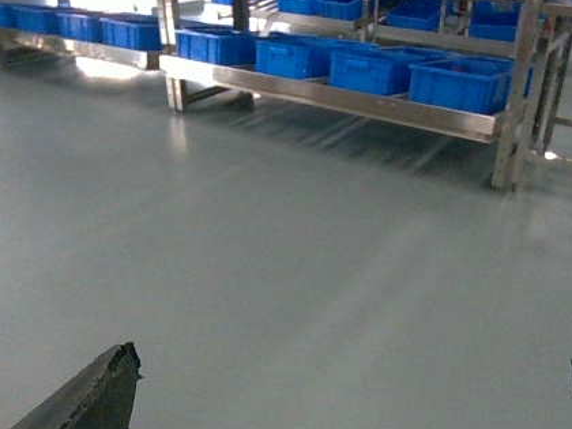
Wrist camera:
Prompt: Under 0.05 m from the camera, the spot at (63, 413)?
Response: no

Prompt: how far is it the spot at (372, 97) to the spot at (209, 57)
Roughly is fine. Answer in a sentence.
Response: That's roughly 1.0 m.

Prompt: Check whether the spot at (522, 97) lies at a greater depth than the spot at (44, 414).
Response: yes

Prompt: Which has more distance from the camera: the spot at (209, 57) or the spot at (372, 97)? Answer in a sentence.
Response: I'd go with the spot at (209, 57).

